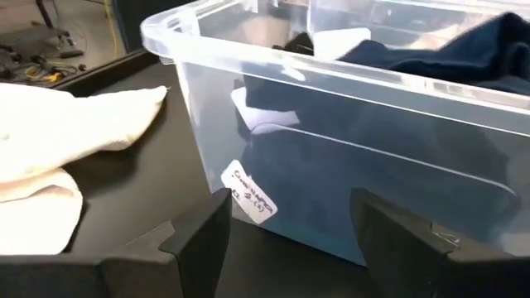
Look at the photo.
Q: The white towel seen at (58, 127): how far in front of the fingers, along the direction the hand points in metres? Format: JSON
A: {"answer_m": 0.164}
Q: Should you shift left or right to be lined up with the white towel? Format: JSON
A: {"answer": "left"}
